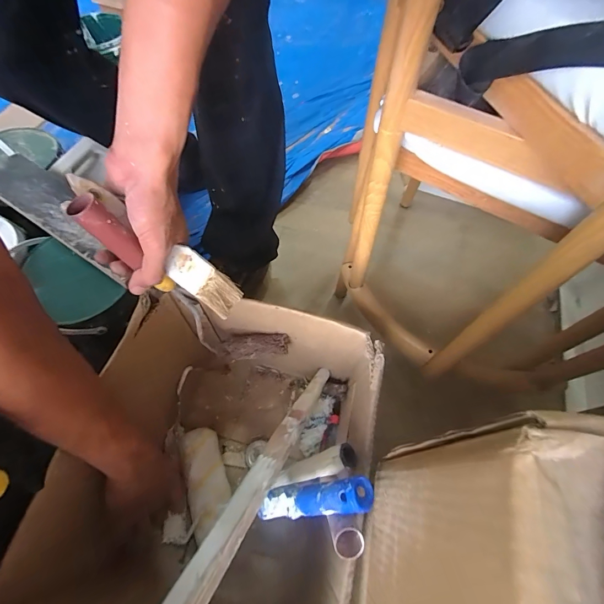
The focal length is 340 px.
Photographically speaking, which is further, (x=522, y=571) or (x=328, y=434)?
(x=328, y=434)

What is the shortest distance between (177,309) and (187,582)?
303mm

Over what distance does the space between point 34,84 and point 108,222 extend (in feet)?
0.975

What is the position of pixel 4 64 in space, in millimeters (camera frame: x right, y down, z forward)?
(-339, -271, 383)

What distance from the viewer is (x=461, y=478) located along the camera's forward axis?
0.152m

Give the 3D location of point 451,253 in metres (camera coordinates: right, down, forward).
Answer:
(0.352, -0.114, 0.794)

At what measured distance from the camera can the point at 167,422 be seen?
1.727ft

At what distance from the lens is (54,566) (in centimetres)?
34.2

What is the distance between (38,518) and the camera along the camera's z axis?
0.322 m

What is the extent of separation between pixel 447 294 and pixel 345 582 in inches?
23.38

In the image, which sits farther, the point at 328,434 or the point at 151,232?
the point at 328,434

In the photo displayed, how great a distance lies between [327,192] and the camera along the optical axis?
84.4 cm

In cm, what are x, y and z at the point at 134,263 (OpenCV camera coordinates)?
(-15.5, -3.6, 31.2)

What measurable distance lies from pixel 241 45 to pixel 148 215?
18.5cm

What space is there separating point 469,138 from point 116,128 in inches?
11.41

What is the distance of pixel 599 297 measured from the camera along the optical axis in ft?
2.195

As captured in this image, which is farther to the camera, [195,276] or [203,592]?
[195,276]

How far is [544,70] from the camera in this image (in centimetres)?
22.3

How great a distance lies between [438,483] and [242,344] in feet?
1.148

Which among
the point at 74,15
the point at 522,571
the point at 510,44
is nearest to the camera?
the point at 522,571

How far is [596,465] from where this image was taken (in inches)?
4.47

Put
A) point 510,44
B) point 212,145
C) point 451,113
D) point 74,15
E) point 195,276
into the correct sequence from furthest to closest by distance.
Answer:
point 74,15 > point 212,145 > point 195,276 > point 451,113 > point 510,44

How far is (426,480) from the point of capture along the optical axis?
190 mm
